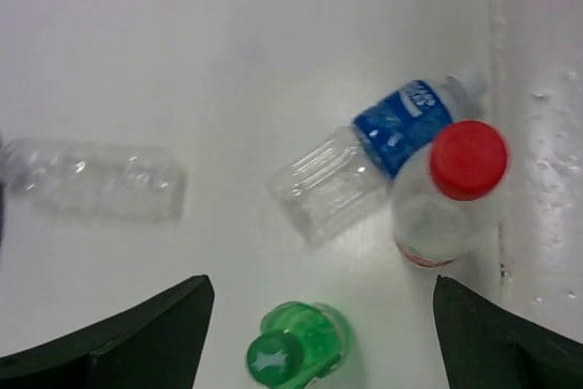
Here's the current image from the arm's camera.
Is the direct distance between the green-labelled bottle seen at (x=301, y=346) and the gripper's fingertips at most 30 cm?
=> yep
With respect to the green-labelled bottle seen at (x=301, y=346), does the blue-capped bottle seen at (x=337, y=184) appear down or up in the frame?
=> up
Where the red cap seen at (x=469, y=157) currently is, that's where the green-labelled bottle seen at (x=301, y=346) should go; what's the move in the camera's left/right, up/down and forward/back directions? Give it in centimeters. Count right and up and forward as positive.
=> (+7.4, +9.7, -8.3)
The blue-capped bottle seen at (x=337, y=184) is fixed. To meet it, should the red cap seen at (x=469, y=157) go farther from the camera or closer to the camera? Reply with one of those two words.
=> farther
